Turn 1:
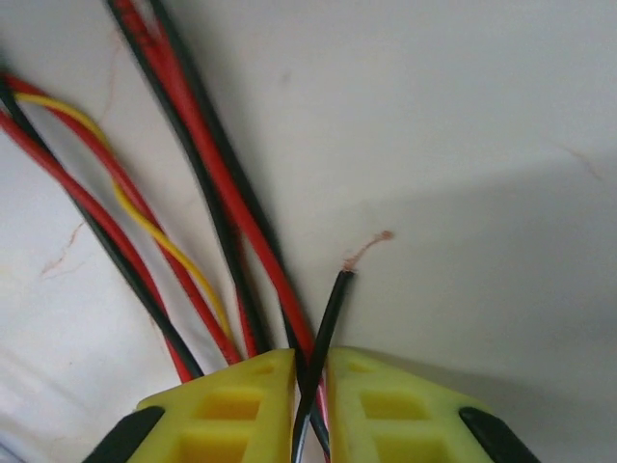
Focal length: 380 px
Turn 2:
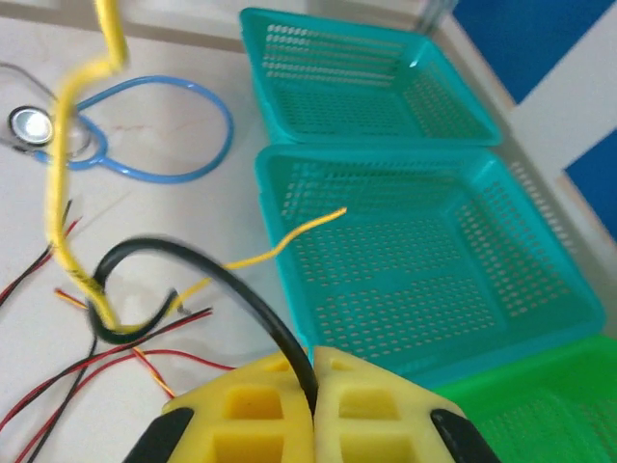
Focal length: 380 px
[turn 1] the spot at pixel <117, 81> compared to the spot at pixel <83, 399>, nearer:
the spot at pixel <117, 81>
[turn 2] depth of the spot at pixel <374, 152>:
440 mm
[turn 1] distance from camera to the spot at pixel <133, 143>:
91 mm
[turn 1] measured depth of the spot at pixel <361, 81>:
68 mm
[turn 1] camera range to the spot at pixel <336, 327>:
89 mm
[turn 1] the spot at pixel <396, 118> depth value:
68 mm
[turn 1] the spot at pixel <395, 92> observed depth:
67 mm
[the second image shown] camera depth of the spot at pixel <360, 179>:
465 mm
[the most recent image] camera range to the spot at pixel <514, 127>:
572 mm
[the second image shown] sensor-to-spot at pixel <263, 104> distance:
436 mm
